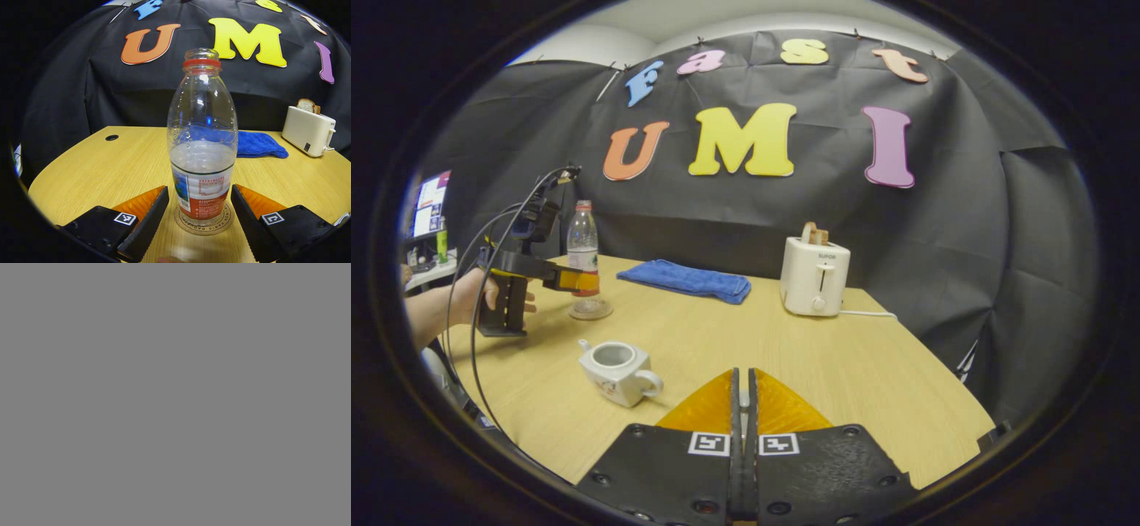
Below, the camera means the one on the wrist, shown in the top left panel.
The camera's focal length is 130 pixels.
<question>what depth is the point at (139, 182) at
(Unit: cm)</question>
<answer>21.3 cm</answer>
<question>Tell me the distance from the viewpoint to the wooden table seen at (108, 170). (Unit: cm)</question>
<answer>24.3 cm</answer>
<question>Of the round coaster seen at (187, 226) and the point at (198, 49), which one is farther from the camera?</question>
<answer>The round coaster seen at (187, 226)</answer>
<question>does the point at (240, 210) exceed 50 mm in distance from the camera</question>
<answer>Yep</answer>
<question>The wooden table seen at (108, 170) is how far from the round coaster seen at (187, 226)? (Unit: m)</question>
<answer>0.209 m</answer>
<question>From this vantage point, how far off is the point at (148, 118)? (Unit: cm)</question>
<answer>54.0 cm</answer>
